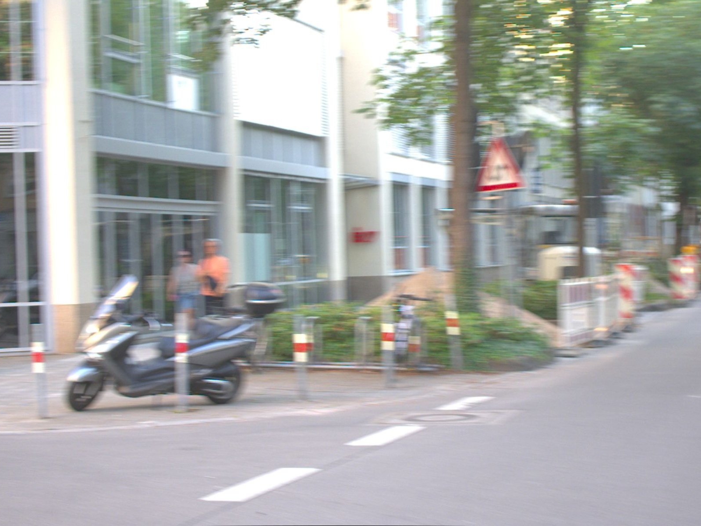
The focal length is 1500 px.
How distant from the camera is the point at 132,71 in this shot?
91.6ft

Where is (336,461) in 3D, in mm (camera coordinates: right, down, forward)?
(-98, 1422, 10819)

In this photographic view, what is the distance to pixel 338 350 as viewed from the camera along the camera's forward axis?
65.8 ft

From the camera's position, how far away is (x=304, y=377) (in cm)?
1845

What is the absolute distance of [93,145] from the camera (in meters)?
22.4

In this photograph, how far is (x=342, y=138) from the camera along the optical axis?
34299 millimetres

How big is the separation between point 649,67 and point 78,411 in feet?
101

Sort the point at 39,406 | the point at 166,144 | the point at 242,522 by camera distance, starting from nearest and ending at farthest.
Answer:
the point at 242,522 < the point at 39,406 < the point at 166,144

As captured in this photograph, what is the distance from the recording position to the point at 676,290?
3799 cm

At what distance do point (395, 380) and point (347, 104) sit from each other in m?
17.3

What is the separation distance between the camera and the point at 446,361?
19.5 m

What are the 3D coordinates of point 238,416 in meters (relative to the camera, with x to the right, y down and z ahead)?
(-1.10, 1.50, 14.81)

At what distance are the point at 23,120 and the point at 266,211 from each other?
40.4ft

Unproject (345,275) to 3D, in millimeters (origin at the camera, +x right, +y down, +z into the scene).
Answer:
(-125, 297, 34296)

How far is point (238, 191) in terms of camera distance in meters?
28.4

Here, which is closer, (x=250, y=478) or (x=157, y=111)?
(x=250, y=478)

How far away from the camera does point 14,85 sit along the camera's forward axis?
72.3ft

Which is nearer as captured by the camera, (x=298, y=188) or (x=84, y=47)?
(x=84, y=47)

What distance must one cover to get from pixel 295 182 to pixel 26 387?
17.0 metres

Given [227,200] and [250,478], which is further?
[227,200]

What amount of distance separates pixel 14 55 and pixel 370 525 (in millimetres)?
17013

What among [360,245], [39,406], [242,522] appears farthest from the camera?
[360,245]

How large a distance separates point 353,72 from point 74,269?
1408 centimetres
